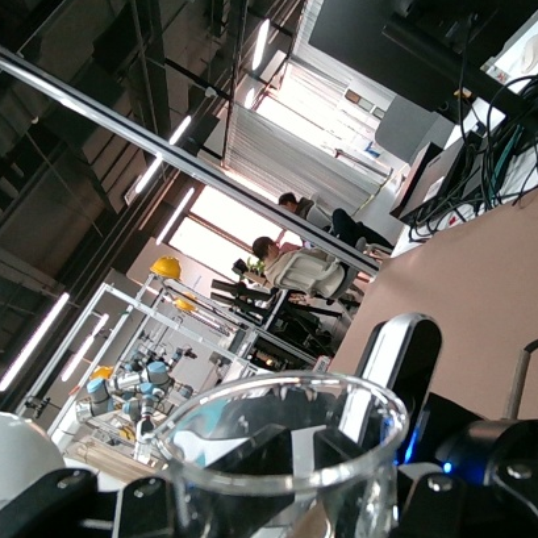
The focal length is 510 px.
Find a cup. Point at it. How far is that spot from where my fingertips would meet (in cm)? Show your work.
Where the fingertips would meet: at (306, 434), depth ≈ 16.4 cm
Cup: at (282, 458), depth ≈ 13.6 cm
Ahead = object depth - fingertip depth = 13.6 - 16.4 = -2.8 cm
Right of the fingertips ≈ -0.5 cm
Down from the fingertips ≈ -0.4 cm
Straight-line distance = sqrt(ahead^2 + right^2 + down^2) = sqrt((-2.8)^2 + (-0.5)^2 + (-0.4)^2) = 2.9 cm
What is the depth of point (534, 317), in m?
0.589
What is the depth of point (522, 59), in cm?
118.6
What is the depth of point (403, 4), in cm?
87.4
